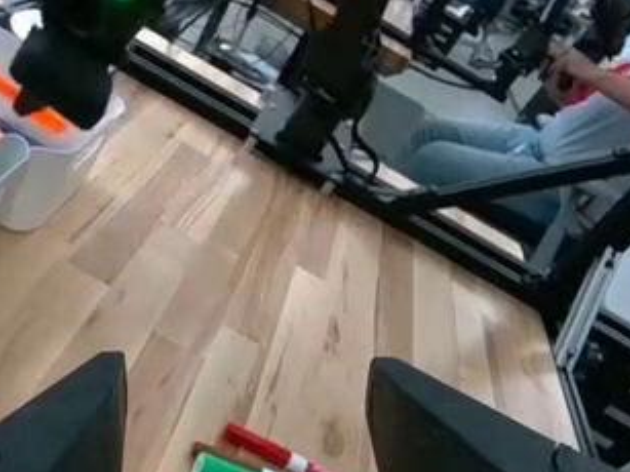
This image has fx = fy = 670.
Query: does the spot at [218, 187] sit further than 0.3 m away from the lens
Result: yes
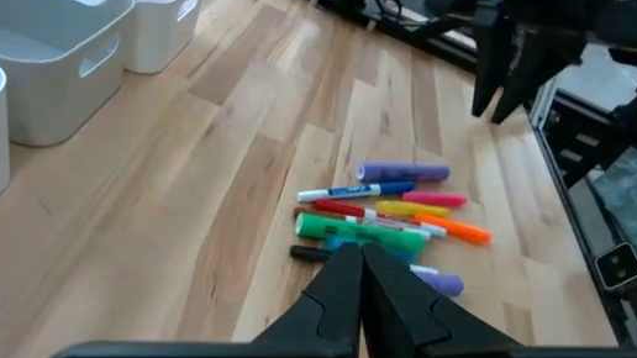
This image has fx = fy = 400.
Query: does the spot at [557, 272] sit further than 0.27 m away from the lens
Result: yes
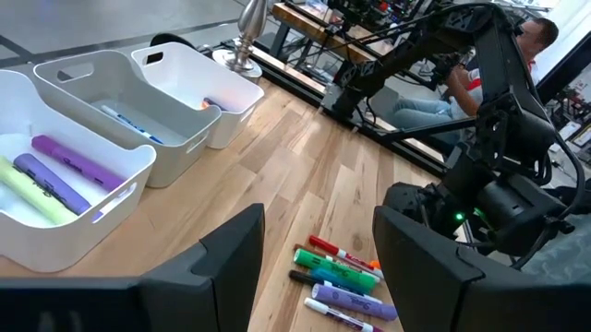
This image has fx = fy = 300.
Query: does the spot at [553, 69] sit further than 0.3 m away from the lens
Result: yes
